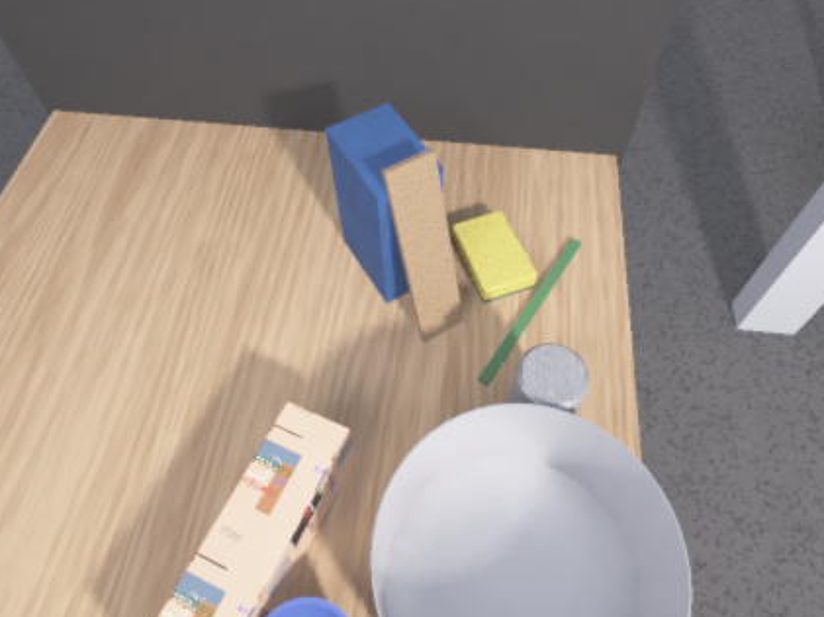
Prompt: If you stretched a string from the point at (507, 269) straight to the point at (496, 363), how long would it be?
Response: 114mm.

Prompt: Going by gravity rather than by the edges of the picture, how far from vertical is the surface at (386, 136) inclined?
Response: 90°.

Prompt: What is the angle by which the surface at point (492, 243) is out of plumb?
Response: 90°.

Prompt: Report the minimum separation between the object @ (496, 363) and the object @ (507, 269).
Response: 7mm.

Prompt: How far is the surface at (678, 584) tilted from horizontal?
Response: 89°.

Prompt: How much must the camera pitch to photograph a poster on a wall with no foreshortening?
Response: 60°.

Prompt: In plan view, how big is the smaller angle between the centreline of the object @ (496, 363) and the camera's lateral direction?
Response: 55°.

